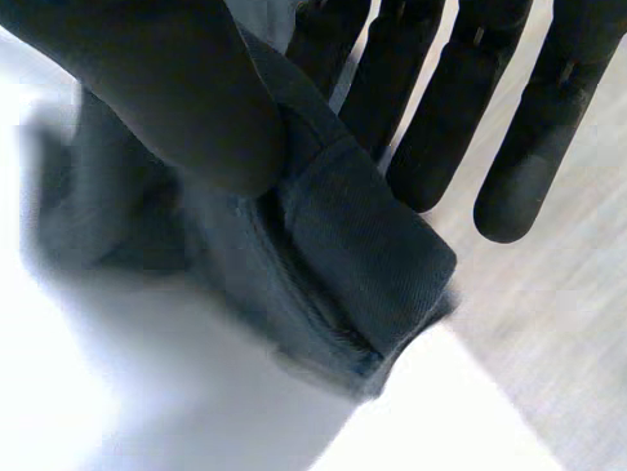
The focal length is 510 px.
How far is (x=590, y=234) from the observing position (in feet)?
1.85

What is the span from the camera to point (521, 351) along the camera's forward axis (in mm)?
602

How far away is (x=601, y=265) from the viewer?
55.8cm

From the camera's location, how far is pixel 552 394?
0.58m

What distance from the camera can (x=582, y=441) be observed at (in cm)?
56.5

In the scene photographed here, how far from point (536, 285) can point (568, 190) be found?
4.70 inches

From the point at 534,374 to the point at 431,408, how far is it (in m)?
0.14

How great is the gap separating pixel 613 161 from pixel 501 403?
0.32m

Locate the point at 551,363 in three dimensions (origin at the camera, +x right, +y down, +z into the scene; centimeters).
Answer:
(28.1, 15.1, 58.4)

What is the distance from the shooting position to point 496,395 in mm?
617

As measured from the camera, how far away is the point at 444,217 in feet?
2.15

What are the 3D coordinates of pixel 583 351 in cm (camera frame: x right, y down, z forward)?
(31.1, 13.4, 56.6)

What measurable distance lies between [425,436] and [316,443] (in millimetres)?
157

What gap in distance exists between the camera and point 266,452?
1.246 feet

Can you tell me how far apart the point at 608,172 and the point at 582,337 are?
192 millimetres

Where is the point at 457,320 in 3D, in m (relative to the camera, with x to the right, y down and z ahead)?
(0.185, 0.109, 0.645)

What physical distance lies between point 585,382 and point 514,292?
0.13 m

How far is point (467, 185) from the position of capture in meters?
0.64
